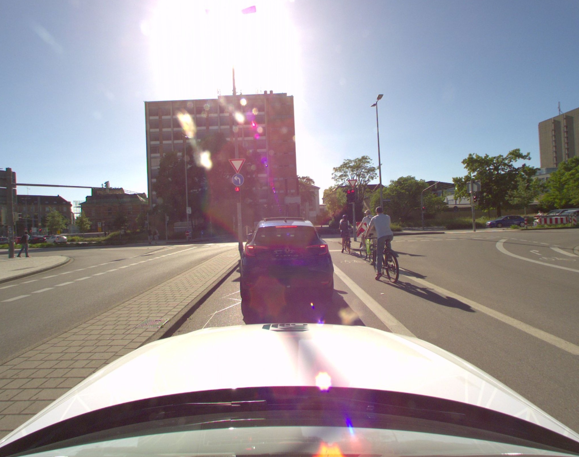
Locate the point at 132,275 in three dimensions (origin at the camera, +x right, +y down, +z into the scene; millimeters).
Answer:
(-4898, 1433, 8488)

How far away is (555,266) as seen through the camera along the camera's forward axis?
8467 millimetres

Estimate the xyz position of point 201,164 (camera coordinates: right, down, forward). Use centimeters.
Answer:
(-1601, -1147, 4933)

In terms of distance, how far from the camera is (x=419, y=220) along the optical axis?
151 ft

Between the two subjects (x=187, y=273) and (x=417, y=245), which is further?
(x=417, y=245)

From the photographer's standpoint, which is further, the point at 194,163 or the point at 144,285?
the point at 194,163

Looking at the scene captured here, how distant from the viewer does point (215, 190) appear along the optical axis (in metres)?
51.0

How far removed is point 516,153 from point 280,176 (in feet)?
171

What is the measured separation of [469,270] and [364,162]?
64787mm

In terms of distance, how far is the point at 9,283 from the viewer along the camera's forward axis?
8.33 meters

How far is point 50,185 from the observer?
2115 cm

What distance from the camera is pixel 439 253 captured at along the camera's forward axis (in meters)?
11.8

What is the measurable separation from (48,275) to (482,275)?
45.1ft

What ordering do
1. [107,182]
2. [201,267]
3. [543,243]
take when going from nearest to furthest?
[201,267], [543,243], [107,182]

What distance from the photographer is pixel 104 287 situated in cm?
675

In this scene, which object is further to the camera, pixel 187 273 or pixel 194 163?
pixel 194 163

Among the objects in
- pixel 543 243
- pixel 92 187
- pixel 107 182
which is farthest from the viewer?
pixel 107 182

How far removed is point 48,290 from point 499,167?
58.8 m

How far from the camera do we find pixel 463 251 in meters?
11.9

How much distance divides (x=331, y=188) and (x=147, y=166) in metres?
53.1

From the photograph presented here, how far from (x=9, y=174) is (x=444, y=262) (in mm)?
26812

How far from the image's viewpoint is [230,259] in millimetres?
10316

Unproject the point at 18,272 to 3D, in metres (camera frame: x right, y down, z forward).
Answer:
(-10.71, 1.68, 10.63)
